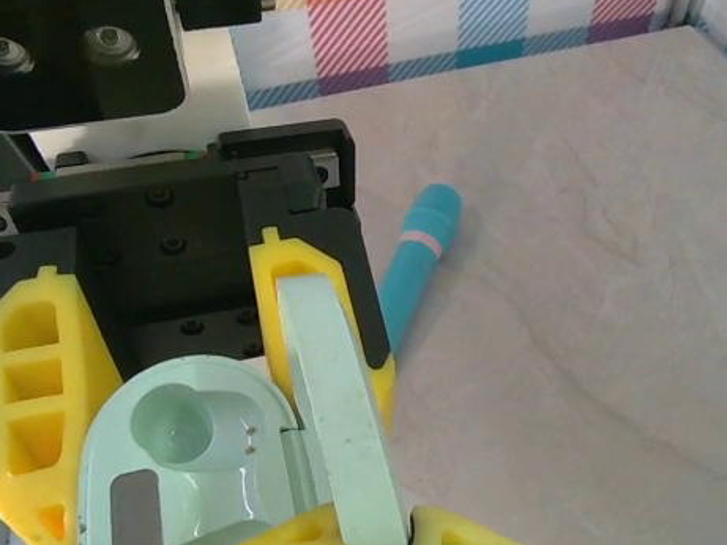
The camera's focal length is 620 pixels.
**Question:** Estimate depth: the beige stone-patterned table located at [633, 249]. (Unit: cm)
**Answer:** 53.3 centimeters

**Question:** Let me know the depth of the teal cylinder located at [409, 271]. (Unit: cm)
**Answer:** 49.2 centimeters

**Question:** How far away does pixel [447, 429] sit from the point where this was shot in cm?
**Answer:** 43.7 centimeters

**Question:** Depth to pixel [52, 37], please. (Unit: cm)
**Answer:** 10.4 centimeters

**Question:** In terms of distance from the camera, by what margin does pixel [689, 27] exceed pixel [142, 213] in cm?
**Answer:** 60.3 centimeters

